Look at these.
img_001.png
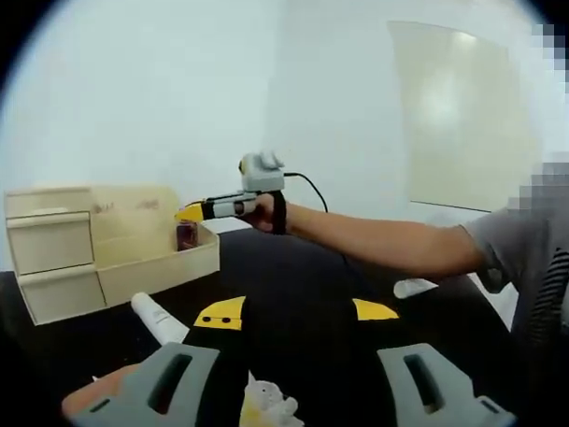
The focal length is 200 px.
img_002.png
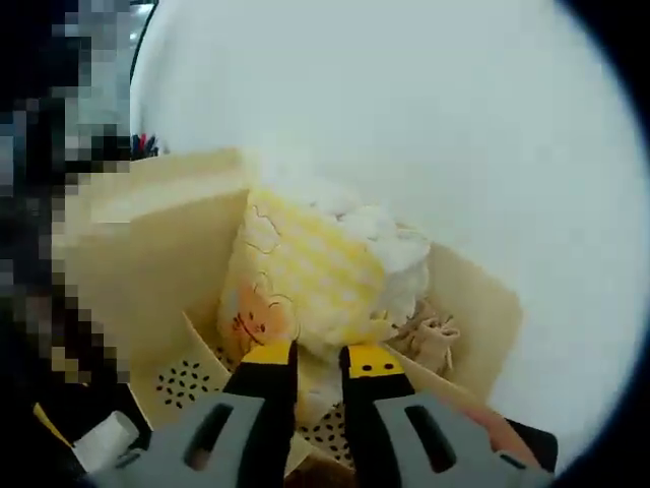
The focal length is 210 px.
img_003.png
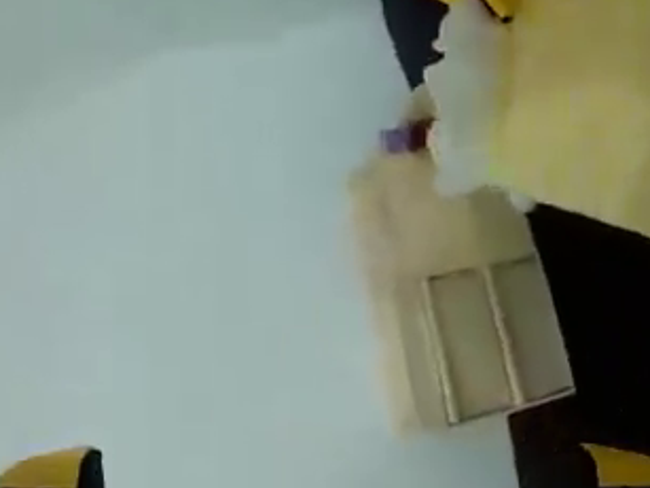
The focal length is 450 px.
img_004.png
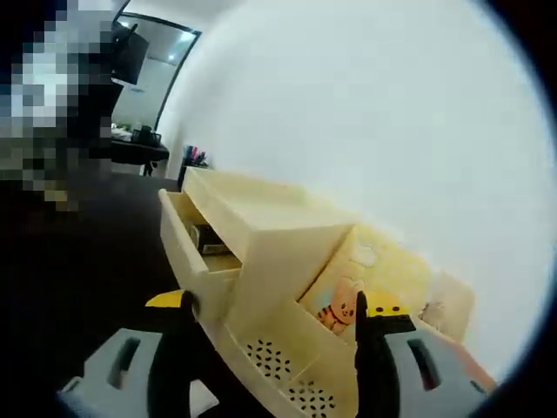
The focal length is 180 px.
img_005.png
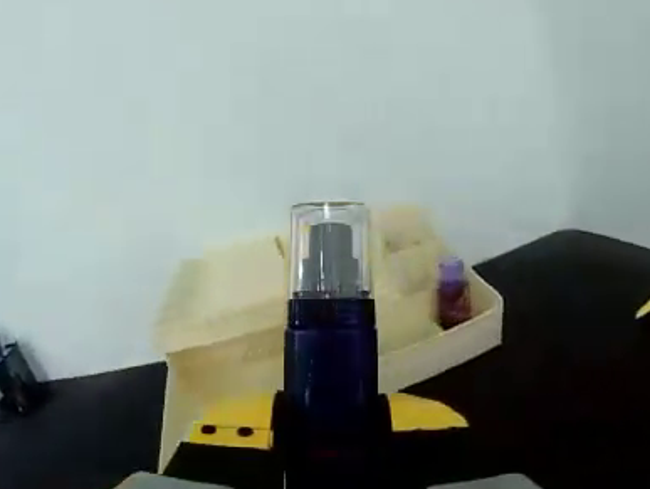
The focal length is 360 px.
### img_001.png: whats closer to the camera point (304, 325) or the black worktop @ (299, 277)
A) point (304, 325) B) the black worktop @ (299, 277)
A

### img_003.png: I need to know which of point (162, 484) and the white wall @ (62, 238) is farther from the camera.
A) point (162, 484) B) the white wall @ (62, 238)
B

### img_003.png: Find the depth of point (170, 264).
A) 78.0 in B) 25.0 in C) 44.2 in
B

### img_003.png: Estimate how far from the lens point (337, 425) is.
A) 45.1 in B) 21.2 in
B

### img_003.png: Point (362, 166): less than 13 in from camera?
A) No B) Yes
A

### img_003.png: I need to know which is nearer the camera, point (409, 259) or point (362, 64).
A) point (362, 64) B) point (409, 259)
B

